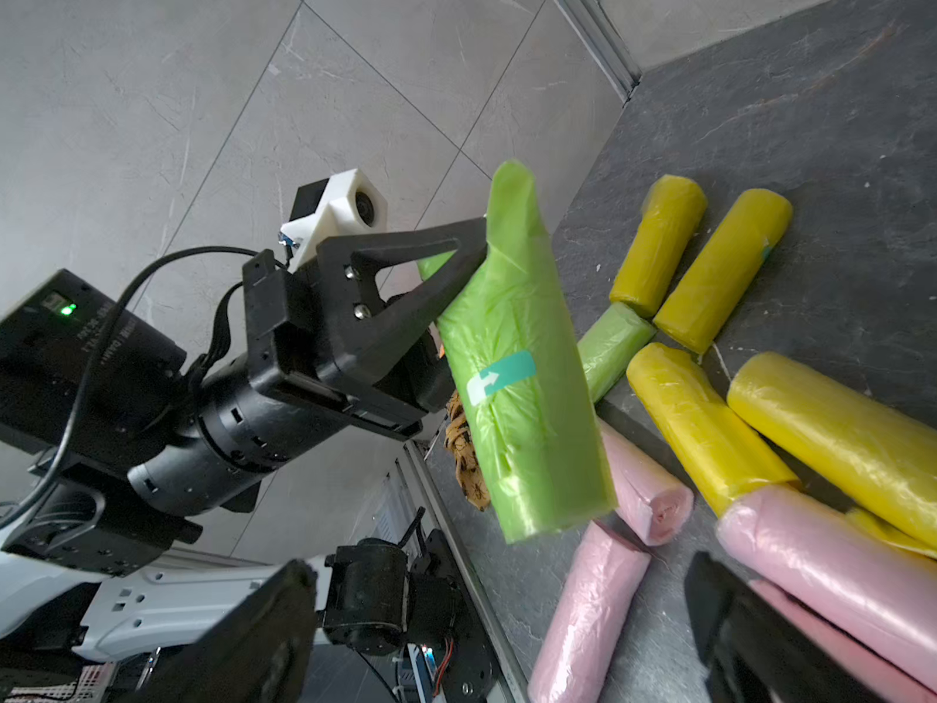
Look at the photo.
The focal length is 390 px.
In a horizontally flipped copy of this photo, which side of the yellow roll seen at column 700, row 303 would the green roll seen at column 505, row 326 be on: left or right?
Answer: Right
Which side of the image, left or right, is farther from the yellow roll seen at column 700, row 303?
Answer: Left
Assuming they are the same real size, which would fill more of this camera's frame, the green roll seen at column 505, row 326 or the yellow roll seen at column 700, row 303?
Answer: The green roll
